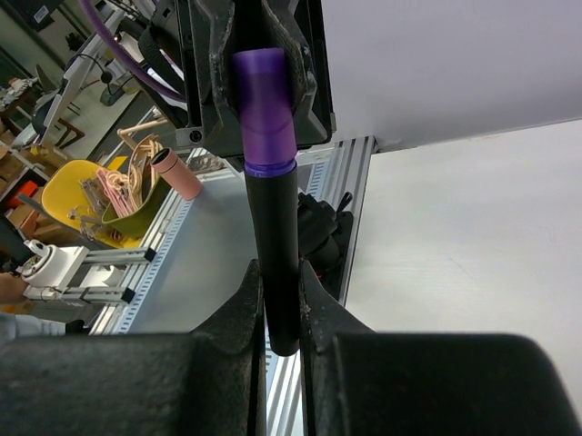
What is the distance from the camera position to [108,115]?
4481 mm

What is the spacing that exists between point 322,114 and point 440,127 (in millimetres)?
637

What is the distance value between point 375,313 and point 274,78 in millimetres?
484

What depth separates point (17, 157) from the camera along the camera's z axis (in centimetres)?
333.4

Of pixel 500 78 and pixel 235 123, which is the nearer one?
pixel 235 123

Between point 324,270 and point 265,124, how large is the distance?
0.505 metres

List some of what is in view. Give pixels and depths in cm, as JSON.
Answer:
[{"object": "black pen", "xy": [275, 218], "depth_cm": 11.2}, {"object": "purple cap", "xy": [264, 110], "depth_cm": 9.5}]

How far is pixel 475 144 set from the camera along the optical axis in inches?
24.84

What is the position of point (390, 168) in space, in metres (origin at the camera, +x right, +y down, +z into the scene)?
(0.197, -0.098, 0.690)

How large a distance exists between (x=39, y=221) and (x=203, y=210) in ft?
9.023

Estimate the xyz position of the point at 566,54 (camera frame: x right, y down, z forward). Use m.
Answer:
(0.433, -0.257, 0.550)

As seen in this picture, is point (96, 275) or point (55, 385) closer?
point (55, 385)

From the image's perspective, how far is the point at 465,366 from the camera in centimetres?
3.2

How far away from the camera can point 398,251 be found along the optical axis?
1.874 feet

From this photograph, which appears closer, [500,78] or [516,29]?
[516,29]

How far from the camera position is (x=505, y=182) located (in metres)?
0.558

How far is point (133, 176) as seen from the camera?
1607mm

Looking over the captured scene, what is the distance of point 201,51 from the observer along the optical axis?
0.510 ft
